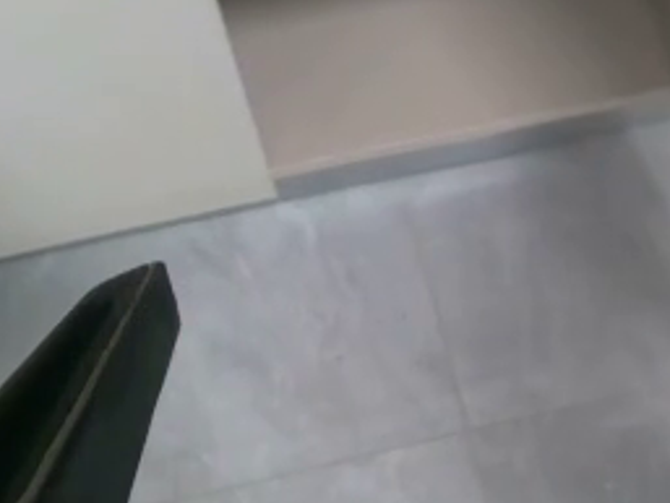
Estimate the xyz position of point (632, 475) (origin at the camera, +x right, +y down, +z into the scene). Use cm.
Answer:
(26.0, 19.6, 71.1)

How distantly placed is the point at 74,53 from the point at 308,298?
31.7cm

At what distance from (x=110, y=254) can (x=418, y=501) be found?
0.348 meters

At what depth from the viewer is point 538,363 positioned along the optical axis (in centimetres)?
73.8

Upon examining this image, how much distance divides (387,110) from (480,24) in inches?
4.39

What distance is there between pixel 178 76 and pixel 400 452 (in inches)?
14.09

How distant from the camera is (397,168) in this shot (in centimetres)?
78.5

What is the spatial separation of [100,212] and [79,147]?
0.102 m

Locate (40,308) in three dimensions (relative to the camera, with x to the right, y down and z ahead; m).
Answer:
(-0.256, 0.052, 0.775)

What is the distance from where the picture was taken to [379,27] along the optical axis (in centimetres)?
72.4

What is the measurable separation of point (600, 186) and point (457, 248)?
5.87 inches

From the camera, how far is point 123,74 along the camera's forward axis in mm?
541

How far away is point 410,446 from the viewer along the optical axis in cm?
71.9

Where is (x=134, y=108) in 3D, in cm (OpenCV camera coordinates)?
(-12.7, -9.1, 57.5)

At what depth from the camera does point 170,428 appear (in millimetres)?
734

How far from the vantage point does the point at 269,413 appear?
2.411ft

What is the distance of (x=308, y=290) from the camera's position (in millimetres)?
766

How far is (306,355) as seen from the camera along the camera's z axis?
749 mm
